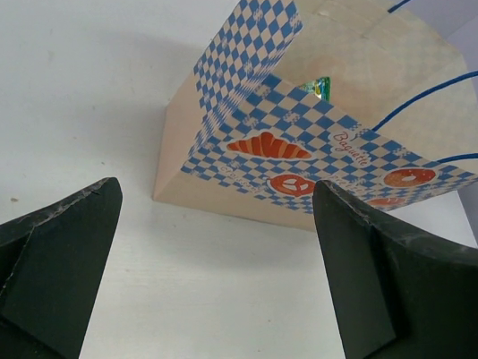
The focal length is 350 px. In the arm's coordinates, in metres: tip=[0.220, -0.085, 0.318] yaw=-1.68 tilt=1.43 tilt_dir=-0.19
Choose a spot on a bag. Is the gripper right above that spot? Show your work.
Bag: pixel (369, 64)
Where the gripper would land: (94, 286)
Gap right in the image ≈ 0.249 m
Gap up in the image ≈ 0.252 m
Image right, in the arm's axes = (cos(yaw), sin(yaw)) = (cos(-1.68), sin(-1.68)) = (-0.109, -0.994)
Image up, in the arm's axes = (-sin(yaw), cos(yaw)) = (0.994, -0.109)
Move = gap right × image right + gap up × image up = 0.249 × (-0.109, -0.994) + 0.252 × (0.994, -0.109) = (0.223, -0.275) m
New position = tip + move = (0.220, -0.085) + (0.223, -0.275) = (0.443, -0.360) m
Length of the move = √(0.223² + (-0.275)²) = 0.354 m
Lined up (within 0.02 m)? 0.354 ≥ 0.02, so no
